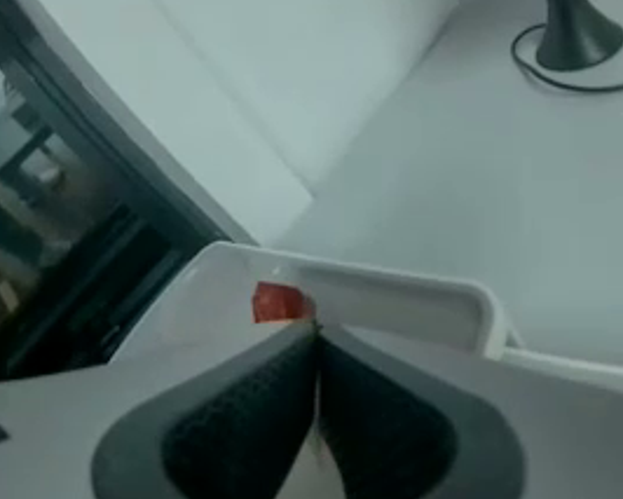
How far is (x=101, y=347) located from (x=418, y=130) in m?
1.06

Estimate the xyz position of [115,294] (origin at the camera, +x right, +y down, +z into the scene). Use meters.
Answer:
(-0.625, 0.167, 1.092)

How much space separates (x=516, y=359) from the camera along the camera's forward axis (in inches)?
4.96

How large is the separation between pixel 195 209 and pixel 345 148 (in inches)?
12.67

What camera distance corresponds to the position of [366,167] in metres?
0.40

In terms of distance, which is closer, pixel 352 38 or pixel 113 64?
pixel 113 64

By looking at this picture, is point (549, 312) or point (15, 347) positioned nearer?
point (549, 312)

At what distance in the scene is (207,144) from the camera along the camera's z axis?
1.146ft

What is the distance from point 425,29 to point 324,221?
393 millimetres

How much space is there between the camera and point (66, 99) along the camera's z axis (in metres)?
0.47

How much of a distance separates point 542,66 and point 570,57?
3.8 centimetres

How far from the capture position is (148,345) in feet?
0.86

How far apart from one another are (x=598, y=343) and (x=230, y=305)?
21.7cm

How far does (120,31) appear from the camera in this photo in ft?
0.89

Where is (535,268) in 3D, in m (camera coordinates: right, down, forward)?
(0.143, 0.018, 0.212)

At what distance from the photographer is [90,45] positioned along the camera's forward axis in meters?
0.26

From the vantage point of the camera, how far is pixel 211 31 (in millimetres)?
318

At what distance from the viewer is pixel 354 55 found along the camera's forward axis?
1.419 feet

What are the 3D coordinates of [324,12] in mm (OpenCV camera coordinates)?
(17, -303, 388)

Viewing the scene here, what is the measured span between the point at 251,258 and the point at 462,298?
0.15 metres

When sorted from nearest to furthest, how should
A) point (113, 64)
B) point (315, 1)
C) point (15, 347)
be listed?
point (113, 64) < point (315, 1) < point (15, 347)

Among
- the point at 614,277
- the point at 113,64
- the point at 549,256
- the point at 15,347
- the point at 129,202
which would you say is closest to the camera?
the point at 614,277

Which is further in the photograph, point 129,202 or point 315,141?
point 129,202
